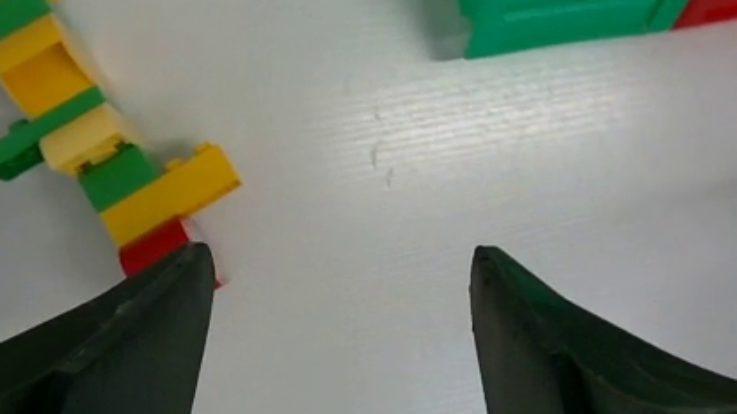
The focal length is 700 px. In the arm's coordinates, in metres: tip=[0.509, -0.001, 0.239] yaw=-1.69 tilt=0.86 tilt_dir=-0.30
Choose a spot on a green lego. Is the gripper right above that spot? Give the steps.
Green lego: pixel (130, 171)
Going straight down, the gripper lands at: (269, 193)
Gap right in the image ≈ -0.066 m
Gap up in the image ≈ 0.014 m
Image right, in the arm's axes = (cos(yaw), sin(yaw)) = (cos(-1.69), sin(-1.69)) = (-0.119, -0.993)
Image up, in the arm's axes = (-sin(yaw), cos(yaw)) = (0.993, -0.119)
Move = gap right × image right + gap up × image up = -0.066 × (-0.119, -0.993) + 0.014 × (0.993, -0.119) = (0.022, 0.064) m
Target = tip + move = (0.509, -0.001) + (0.022, 0.064) = (0.531, 0.063) m
Length of the move = √(0.022² + 0.064²) = 0.068 m
Lined up (within 0.02 m)? 0.068 ≥ 0.02, so no
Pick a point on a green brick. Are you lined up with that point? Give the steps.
Green brick: pixel (23, 4)
Going straight down, the gripper lands at: (269, 193)
Gap right in the image ≈ -0.111 m
Gap up in the image ≈ 0.089 m
Image right, in the arm's axes = (cos(yaw), sin(yaw)) = (cos(-1.69), sin(-1.69)) = (-0.119, -0.993)
Image up, in the arm's axes = (-sin(yaw), cos(yaw)) = (0.993, -0.119)
Move = gap right × image right + gap up × image up = -0.111 × (-0.119, -0.993) + 0.089 × (0.993, -0.119) = (0.102, 0.100) m
Target = tip + move = (0.509, -0.001) + (0.102, 0.100) = (0.611, 0.099) m
Length of the move = √(0.102² + 0.100²) = 0.143 m
Lined up (within 0.02 m)? 0.143 ≥ 0.02, so no
